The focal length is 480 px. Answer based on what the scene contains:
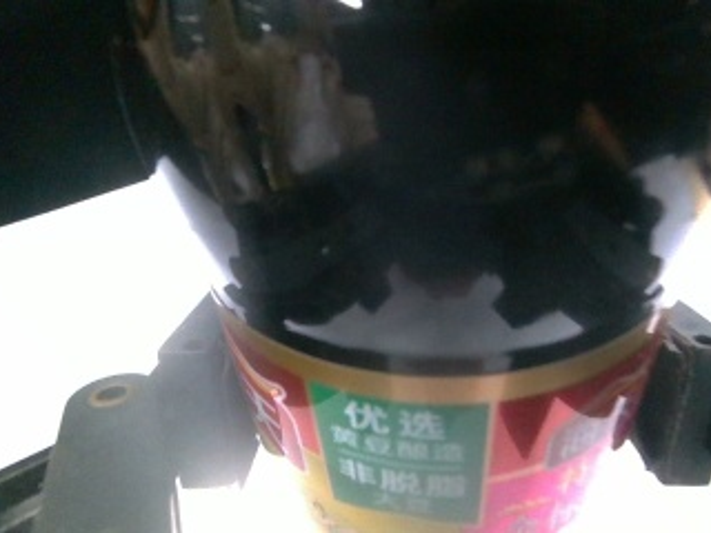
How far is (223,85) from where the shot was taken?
0.048 m

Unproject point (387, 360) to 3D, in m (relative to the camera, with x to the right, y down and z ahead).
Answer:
(0.004, 0.011, 0.057)

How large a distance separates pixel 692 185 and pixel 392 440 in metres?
0.046

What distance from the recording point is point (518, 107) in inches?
1.63

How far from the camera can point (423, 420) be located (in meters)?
0.060

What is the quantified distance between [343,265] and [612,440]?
5.1cm

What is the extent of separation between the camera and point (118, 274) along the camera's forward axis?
316 millimetres

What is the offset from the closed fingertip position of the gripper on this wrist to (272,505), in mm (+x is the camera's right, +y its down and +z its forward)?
(-45, 79, 63)

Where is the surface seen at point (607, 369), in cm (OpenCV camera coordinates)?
(3.2, 1.3, 6.0)

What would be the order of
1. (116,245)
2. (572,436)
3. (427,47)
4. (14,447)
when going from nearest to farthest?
(427,47)
(572,436)
(14,447)
(116,245)

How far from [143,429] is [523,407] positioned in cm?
4.8

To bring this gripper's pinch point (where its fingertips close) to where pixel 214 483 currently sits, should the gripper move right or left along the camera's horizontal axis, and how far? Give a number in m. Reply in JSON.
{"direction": "left", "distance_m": 0.039}

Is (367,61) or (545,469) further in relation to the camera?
(545,469)

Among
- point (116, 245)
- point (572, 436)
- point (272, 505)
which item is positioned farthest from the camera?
point (116, 245)

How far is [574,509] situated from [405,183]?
0.200ft

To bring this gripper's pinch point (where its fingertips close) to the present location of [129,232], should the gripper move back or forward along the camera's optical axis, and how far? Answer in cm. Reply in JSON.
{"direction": "forward", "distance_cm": 25.2}

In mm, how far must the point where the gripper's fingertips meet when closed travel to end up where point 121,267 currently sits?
269

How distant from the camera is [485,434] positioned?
0.060 meters

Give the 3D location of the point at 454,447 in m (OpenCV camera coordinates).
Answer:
(0.013, 0.023, 0.061)

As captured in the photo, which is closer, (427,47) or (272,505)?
(427,47)

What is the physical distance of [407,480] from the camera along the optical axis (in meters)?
0.065

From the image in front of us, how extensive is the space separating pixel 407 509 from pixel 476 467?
0.043 ft

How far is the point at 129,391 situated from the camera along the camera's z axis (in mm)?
71

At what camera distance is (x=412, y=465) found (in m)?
0.064

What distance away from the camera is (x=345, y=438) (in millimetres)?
65

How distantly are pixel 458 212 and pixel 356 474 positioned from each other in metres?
0.042

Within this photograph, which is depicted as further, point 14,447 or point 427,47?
point 14,447
